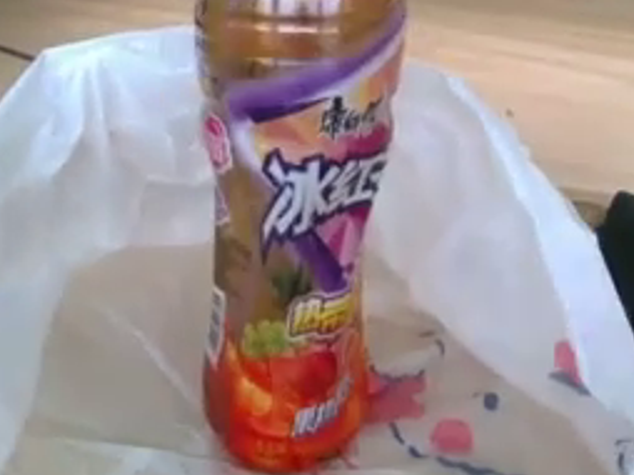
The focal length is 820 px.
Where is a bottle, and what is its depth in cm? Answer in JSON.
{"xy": [298, 3], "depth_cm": 23.1}
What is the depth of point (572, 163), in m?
0.504
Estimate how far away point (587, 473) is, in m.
0.295
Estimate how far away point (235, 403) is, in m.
0.303
